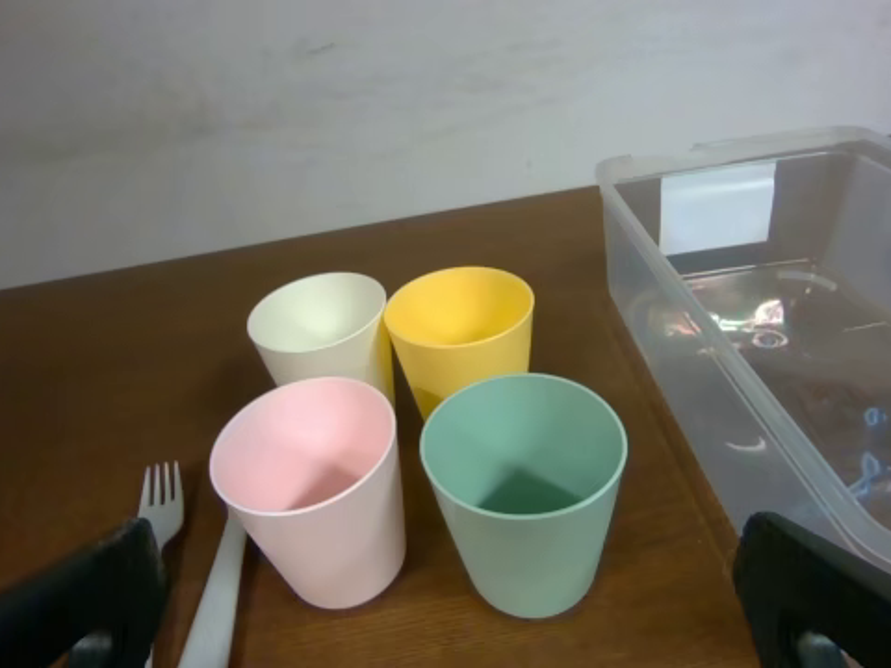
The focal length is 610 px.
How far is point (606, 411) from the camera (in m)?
0.233
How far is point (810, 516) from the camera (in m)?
0.195
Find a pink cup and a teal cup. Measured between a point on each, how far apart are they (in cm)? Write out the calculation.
Pink cup: at (312, 487), depth ≈ 29.2 cm
Teal cup: at (524, 487), depth ≈ 28.5 cm
Offset across the image ≈ 10.2 cm
Depth offset = 29.2 - 28.5 = 0.7 cm
Total distance = √(offset across the image² + depth offset²) = √(10.2² + 0.7²) = 10.2 cm
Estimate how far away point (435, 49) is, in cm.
53.6
